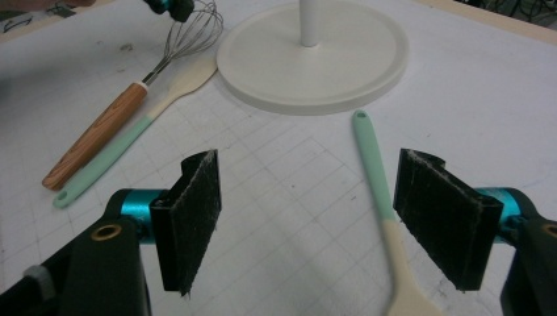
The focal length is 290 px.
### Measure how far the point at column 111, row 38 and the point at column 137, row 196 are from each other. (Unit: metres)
0.417 metres

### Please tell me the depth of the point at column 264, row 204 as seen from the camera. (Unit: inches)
8.0 inches

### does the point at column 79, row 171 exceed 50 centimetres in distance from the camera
No

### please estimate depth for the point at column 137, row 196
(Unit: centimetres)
7.6 centimetres

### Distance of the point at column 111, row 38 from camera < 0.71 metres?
Yes

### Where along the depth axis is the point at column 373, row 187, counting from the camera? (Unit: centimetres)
19.9 centimetres

